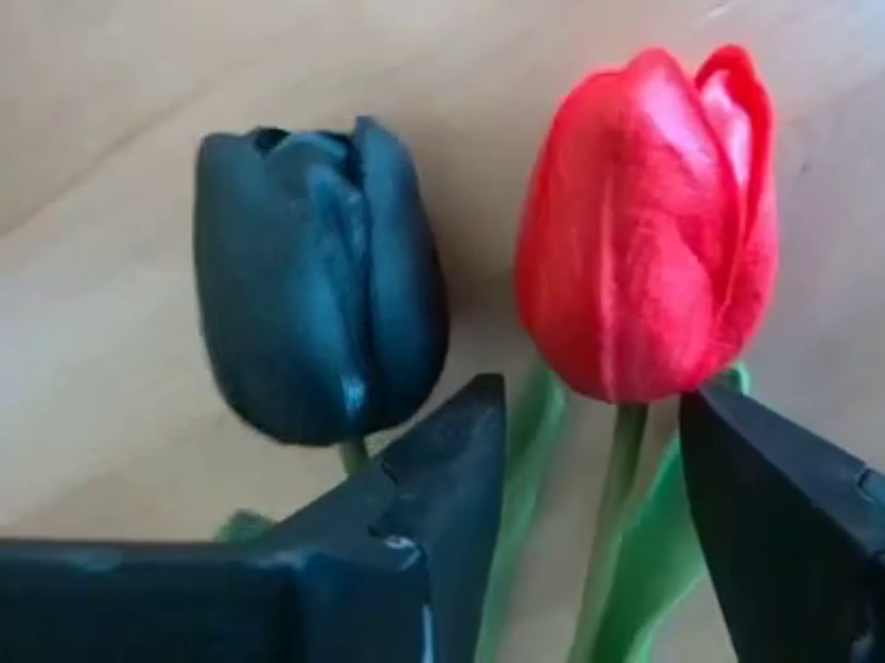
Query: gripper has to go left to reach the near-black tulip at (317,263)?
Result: Yes.
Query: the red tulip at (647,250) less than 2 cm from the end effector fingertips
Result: No.
